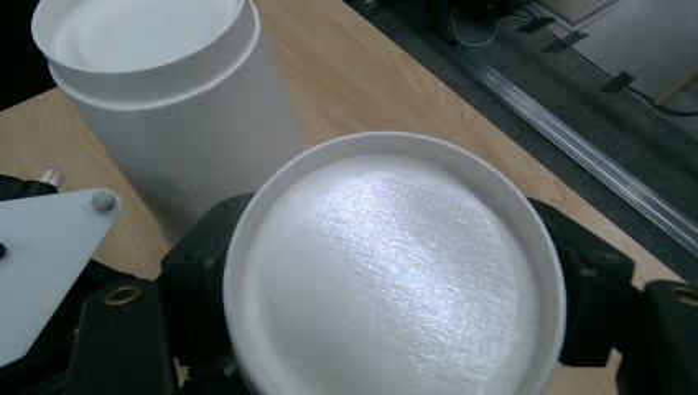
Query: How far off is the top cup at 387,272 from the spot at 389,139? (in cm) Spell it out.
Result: Three centimetres
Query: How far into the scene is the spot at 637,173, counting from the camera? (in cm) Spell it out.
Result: One hundred twelve centimetres
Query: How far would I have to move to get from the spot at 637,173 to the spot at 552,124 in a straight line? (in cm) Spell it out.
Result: Twenty-nine centimetres
